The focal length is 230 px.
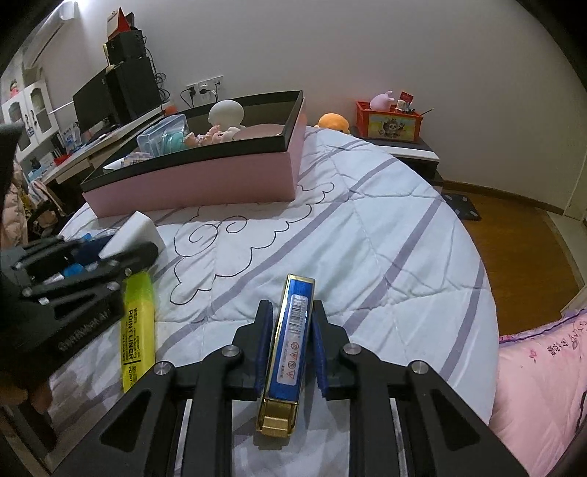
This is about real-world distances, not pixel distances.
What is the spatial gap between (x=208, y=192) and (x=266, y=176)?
0.06 meters

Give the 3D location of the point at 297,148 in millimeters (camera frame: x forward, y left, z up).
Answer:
(201, -9, 100)

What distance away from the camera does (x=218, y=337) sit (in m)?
0.12

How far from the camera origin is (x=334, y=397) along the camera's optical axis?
2.49 inches

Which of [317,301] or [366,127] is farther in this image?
[366,127]

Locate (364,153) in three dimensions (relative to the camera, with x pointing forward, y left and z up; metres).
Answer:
(0.231, -0.087, 0.111)

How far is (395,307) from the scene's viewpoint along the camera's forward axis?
0.369 ft

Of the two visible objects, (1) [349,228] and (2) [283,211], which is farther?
(2) [283,211]

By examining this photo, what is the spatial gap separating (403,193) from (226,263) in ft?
0.52

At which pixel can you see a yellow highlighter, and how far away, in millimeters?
(139, 323), 111 millimeters

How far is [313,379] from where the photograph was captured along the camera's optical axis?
3.71 inches

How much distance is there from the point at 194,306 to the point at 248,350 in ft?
0.22

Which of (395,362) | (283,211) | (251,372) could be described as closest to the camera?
(251,372)

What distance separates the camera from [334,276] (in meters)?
0.13

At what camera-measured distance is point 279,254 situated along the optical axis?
0.488 feet

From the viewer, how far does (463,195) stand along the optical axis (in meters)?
1.23

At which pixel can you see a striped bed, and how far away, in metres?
(367, 228), 0.154 metres

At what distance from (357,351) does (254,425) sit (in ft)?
0.20

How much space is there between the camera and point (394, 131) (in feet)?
3.02
